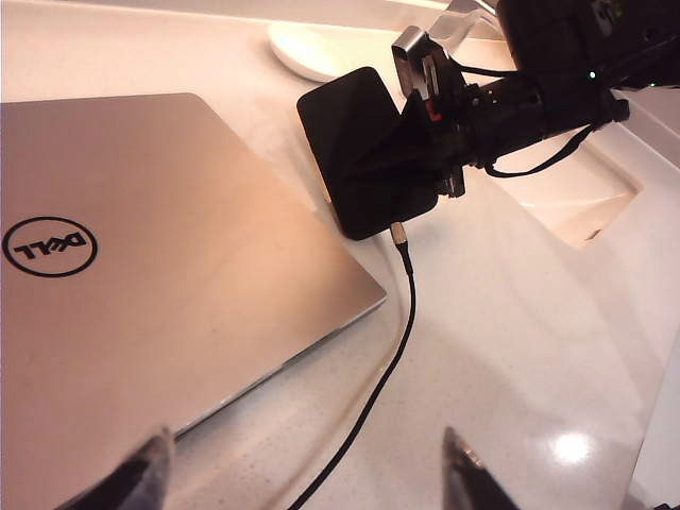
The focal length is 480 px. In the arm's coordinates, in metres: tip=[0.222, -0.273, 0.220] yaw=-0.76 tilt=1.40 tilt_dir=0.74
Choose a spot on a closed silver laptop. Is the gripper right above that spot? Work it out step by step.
Closed silver laptop: at (139, 267)
Spot straight below the gripper: below the image
Gap right in the image ≈ -0.064 m
Gap up in the image ≈ 0.143 m
Image right, in the arm's axes = (cos(yaw), sin(yaw)) = (cos(-0.76), sin(-0.76)) = (0.725, -0.689)
Image up, in the arm's axes = (-sin(yaw), cos(yaw)) = (0.689, 0.725)
Move = gap right × image right + gap up × image up = -0.064 × (0.725, -0.689) + 0.143 × (0.689, 0.725) = (0.052, 0.148) m
Goal = tip + move = (0.222, -0.273) + (0.052, 0.148) = (0.274, -0.125) m
Length of the move = √(0.052² + 0.148²) = 0.157 m
Lined up (within 0.02 m)? 0.157 ≥ 0.02, so no
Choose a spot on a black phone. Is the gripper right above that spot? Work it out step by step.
Black phone: at (356, 139)
Spot straight below the gripper: below the image
Gap right in the image ≈ 0.043 m
Gap up in the image ≈ 0.314 m
Image right, in the arm's axes = (cos(yaw), sin(yaw)) = (cos(-0.76), sin(-0.76)) = (0.725, -0.689)
Image up, in the arm's axes = (-sin(yaw), cos(yaw)) = (0.689, 0.725)
Move = gap right × image right + gap up × image up = 0.043 × (0.725, -0.689) + 0.314 × (0.689, 0.725) = (0.248, 0.198) m
Goal = tip + move = (0.222, -0.273) + (0.248, 0.198) = (0.470, -0.075) m
Length of the move = √(0.248² + 0.198²) = 0.317 m
Lined up (within 0.02 m)? 0.317 ≥ 0.02, so no
